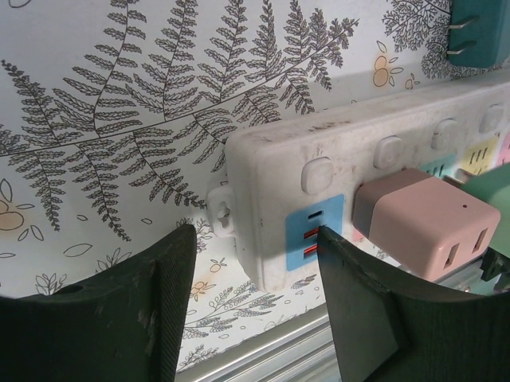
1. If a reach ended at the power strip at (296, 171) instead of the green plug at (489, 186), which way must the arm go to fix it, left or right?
Right
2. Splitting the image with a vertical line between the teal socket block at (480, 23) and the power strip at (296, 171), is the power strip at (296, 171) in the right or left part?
Left
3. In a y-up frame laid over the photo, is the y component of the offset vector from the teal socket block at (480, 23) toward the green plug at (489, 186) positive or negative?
Negative
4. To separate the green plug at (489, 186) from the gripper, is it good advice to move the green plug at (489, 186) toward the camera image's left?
No
